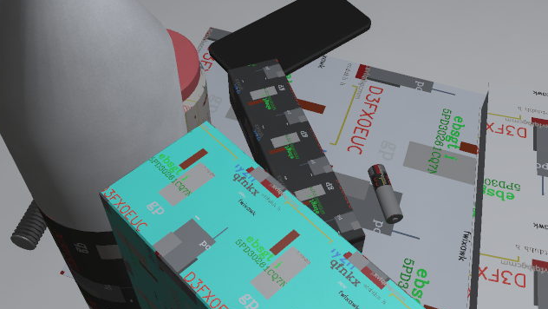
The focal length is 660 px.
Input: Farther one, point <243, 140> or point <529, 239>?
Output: I'd go with point <243, 140>.
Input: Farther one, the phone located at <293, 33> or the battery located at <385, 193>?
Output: I'd go with the phone.
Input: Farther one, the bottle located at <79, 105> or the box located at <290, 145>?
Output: I'd go with the box.
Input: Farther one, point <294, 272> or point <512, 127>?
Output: I'd go with point <512, 127>.
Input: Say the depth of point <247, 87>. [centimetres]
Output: It's about 55.7cm away.
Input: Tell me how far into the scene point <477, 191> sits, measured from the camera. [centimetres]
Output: Roughly 53.7cm.
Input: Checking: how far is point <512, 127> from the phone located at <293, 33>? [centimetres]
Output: Around 22.7cm.
